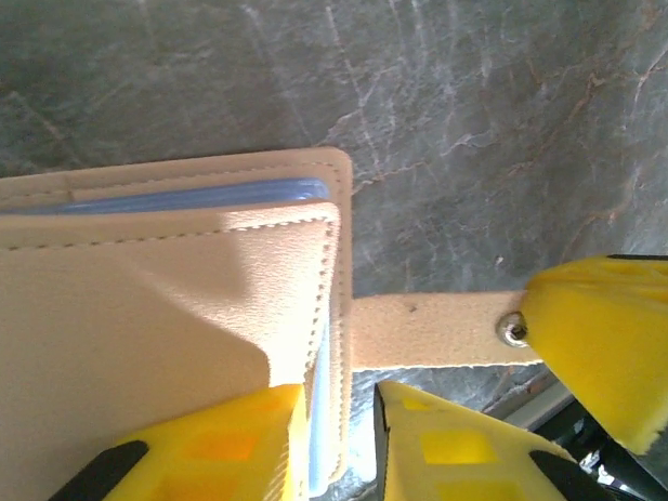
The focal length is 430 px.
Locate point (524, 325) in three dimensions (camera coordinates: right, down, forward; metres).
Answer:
(0.050, 0.020, 0.113)

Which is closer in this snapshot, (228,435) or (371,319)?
(228,435)

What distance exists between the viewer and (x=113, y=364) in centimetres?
7.2

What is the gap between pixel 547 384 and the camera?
9.36 inches

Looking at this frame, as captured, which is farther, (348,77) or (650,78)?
(650,78)

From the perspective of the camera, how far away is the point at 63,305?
0.221ft

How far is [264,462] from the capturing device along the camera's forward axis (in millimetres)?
62

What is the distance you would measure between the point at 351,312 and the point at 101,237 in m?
0.06

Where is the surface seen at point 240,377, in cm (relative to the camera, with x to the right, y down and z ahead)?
(-1.8, 2.5, 8.4)

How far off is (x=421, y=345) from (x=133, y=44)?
95mm

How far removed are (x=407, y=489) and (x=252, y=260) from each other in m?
0.05

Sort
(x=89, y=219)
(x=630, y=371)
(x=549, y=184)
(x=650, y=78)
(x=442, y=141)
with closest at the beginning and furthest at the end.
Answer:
(x=89, y=219) < (x=630, y=371) < (x=442, y=141) < (x=549, y=184) < (x=650, y=78)

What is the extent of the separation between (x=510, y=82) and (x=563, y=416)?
207mm

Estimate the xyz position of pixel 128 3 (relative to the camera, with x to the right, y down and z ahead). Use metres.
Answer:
(-0.036, -0.043, 0.072)

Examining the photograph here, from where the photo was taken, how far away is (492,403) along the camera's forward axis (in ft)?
0.66

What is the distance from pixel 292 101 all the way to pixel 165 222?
4.3 cm

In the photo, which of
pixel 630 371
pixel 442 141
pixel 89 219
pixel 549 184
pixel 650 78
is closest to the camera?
pixel 89 219

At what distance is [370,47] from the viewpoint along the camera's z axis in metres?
0.10

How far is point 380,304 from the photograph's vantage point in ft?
0.37

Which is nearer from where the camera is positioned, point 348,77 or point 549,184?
point 348,77

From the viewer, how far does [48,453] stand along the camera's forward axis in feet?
0.24

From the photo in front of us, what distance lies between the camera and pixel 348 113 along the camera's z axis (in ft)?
0.35

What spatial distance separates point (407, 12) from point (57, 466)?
0.12 metres
